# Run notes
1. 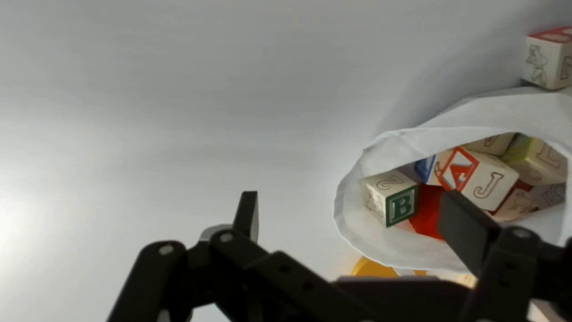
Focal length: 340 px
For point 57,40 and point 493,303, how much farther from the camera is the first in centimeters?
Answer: ~13.0 centimeters
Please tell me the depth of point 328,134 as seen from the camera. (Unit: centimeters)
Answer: ~25.4 centimeters
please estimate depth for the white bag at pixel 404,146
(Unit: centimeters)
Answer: ~23.3 centimeters
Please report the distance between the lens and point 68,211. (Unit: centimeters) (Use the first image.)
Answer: ~26.8 centimeters
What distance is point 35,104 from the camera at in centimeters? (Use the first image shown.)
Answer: ~22.5 centimeters
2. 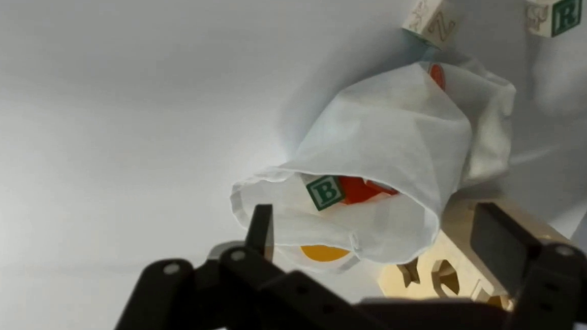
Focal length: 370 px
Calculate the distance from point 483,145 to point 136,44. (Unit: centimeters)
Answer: ~30.1 centimeters
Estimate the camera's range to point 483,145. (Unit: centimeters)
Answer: ~33.6 centimeters
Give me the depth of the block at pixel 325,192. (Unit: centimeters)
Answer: ~31.8 centimeters
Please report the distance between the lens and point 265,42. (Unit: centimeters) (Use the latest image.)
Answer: ~29.5 centimeters
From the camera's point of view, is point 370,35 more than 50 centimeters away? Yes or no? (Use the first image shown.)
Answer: no
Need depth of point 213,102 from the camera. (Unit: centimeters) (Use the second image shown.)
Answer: ~30.8 centimeters
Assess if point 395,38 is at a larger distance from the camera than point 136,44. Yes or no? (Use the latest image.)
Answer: yes
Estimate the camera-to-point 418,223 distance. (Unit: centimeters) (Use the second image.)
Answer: ~31.3 centimeters
